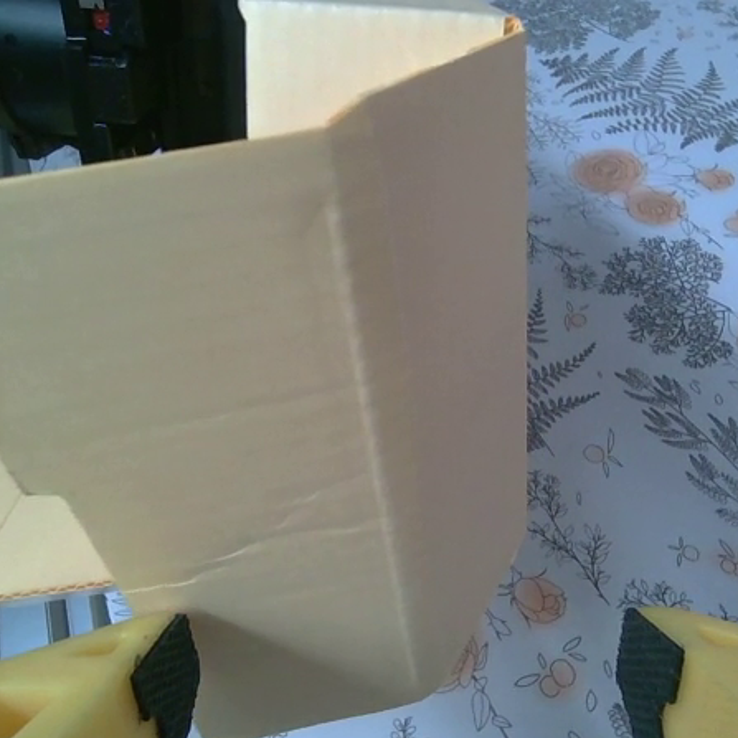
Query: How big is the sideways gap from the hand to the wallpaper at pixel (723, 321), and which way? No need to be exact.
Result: Right by 6in
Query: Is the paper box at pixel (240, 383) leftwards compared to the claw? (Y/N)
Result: Y
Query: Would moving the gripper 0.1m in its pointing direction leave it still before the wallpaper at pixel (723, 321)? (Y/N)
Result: Y
